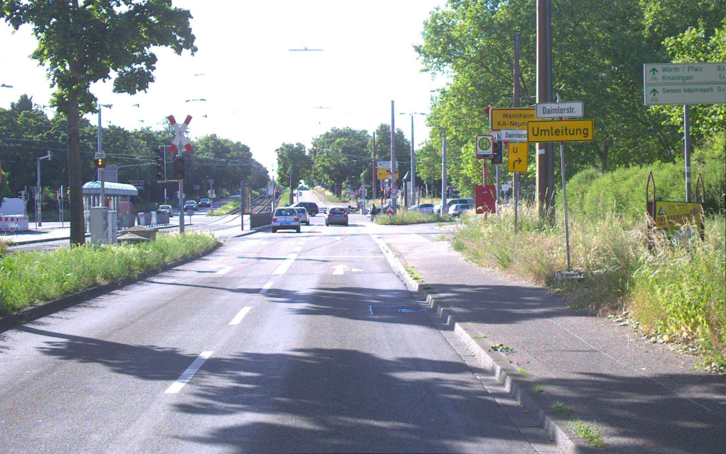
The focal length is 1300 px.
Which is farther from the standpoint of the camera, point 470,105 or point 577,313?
point 470,105

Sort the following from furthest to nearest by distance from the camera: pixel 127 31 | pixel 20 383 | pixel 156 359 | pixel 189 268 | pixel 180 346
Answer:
pixel 189 268 > pixel 127 31 > pixel 180 346 > pixel 156 359 > pixel 20 383

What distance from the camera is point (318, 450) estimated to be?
27.0ft

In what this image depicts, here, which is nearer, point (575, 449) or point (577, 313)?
point (575, 449)

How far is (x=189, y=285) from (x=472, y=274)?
5496 millimetres

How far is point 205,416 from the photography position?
31.5 ft

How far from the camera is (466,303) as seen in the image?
18824mm

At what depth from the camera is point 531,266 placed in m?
22.4

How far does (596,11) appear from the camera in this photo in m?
79.1

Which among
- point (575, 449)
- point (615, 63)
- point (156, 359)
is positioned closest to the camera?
point (575, 449)

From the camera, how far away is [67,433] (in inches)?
352

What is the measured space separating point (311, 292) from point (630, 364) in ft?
38.0

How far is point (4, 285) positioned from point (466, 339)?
632 cm

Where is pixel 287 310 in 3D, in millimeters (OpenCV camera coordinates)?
(-1082, 1283, 19101)

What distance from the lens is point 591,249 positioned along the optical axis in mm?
21058

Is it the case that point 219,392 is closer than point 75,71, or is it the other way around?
point 219,392

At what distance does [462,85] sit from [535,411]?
69.7 metres

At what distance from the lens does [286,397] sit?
10391 mm

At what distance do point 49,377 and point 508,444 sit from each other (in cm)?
492

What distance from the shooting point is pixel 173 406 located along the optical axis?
33.0 ft

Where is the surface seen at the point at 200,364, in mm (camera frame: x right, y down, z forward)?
(-1553, 1376, 12612)

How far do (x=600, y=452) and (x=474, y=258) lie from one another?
21483 millimetres

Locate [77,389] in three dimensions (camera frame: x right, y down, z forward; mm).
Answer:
(-2374, 1388, 10877)
